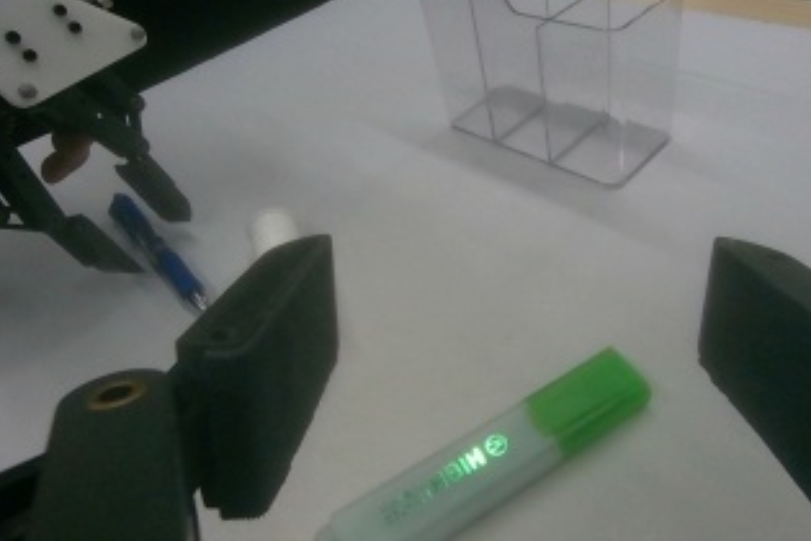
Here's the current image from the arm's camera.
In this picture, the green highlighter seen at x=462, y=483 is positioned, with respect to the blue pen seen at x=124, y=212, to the right.
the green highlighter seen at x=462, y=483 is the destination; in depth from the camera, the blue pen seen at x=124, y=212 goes closer
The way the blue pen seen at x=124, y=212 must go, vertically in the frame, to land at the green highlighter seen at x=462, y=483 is down.
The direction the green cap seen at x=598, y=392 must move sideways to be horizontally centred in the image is left.
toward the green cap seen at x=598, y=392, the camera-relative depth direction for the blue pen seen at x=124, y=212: closer
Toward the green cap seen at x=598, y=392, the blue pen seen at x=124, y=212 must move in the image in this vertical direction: down.
